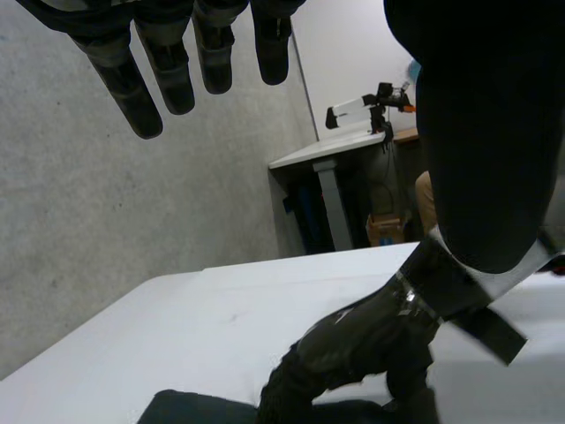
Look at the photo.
<question>quick q: the spot at (257, 102) farther from cam than the spot at (160, 155)?
a: Yes b: No</question>
<answer>a</answer>
<question>Depth reading at the spot at (316, 296)?
a: 56.6 centimeters b: 114.6 centimeters c: 28.0 centimeters d: 231.9 centimeters</question>
<answer>a</answer>
<question>Camera distance of the spot at (247, 147)?
a: 111.1 centimeters b: 160.6 centimeters</question>
<answer>b</answer>
<question>please estimate depth for the spot at (69, 368)
a: 17.9 centimeters b: 55.4 centimeters c: 31.5 centimeters</question>
<answer>b</answer>
<question>Report the point-to-point distance between the spot at (278, 329) and the spot at (69, 368).
a: 81.4 centimeters b: 123.8 centimeters c: 53.6 centimeters d: 35.2 centimeters</question>
<answer>d</answer>
<question>How far back from the lens is the spot at (278, 329)?
a: 372.9 centimeters b: 191.1 centimeters c: 98.0 centimeters d: 50.2 centimeters</question>
<answer>d</answer>
<question>Compute the depth of the spot at (107, 275) in camera coordinates.
a: 57.5 centimeters b: 81.2 centimeters</question>
<answer>b</answer>
<question>What distance separates the spot at (107, 275) from the spot at (160, 155)?
a: 13.2 centimeters b: 40.2 centimeters c: 23.1 centimeters</question>
<answer>b</answer>
